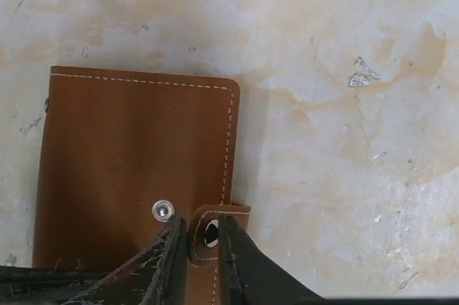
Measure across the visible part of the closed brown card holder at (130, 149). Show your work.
Real size: about 8.7 cm
Edge pixels: (36, 193), (249, 212)
Size in the image = sqrt((249 - 36)^2 + (212 - 193)^2) = 214 px
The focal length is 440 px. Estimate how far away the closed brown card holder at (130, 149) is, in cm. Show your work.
Depth = focal length * real size / size in the image = 440 * 8.7 / 214 = 17.9 cm
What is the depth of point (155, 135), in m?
0.171
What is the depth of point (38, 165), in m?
0.194
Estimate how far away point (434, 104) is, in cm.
16.9
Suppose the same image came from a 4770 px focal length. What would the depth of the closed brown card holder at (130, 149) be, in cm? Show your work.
Depth = focal length * real size / size in the image = 4770 * 8.7 / 214 = 193.9 cm
